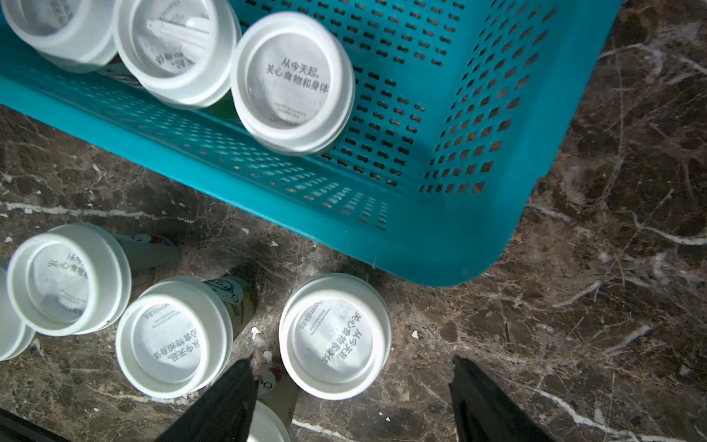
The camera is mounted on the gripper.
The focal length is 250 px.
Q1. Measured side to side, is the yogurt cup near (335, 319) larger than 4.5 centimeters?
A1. yes

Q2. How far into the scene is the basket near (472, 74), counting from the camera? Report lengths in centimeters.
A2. The estimated depth of the basket near (472, 74) from the camera is 17.7 centimeters.

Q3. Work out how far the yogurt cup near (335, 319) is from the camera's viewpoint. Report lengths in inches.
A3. In camera coordinates, the yogurt cup near (335, 319) has a depth of 6.2 inches.

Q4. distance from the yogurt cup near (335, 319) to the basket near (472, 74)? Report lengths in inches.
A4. A straight line from the yogurt cup near (335, 319) to the basket near (472, 74) would be 7.3 inches long.

